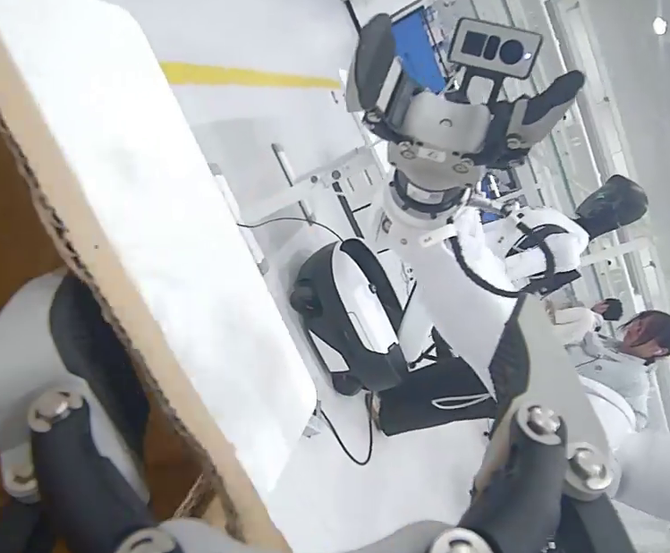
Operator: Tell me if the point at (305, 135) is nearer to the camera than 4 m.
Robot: Yes
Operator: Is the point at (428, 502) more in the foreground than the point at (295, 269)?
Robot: No
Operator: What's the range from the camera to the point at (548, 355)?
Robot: Estimated at 0.1 m.
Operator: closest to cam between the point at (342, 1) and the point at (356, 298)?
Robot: I'd say the point at (356, 298).
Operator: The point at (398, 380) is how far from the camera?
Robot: 2.0 m, roughly.
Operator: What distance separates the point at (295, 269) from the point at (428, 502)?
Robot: I'd say 1.7 m.
